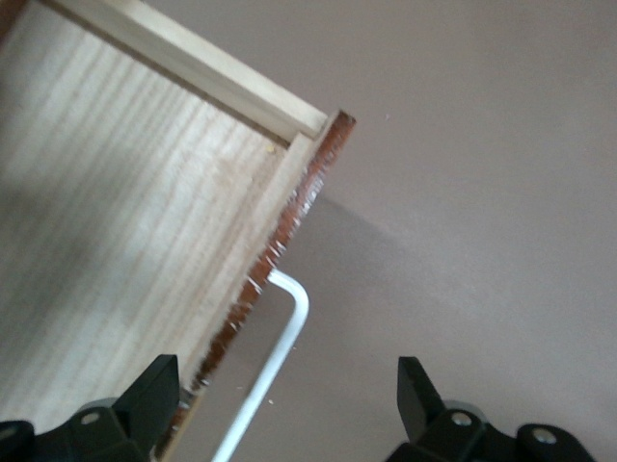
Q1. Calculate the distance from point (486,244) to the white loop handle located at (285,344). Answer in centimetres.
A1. 21.9

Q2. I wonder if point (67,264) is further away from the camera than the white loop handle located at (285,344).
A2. No

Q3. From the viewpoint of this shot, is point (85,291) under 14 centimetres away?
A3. No

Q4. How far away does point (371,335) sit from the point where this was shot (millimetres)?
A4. 358

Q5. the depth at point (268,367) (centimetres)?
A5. 34.8

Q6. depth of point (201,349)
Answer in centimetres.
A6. 16.3

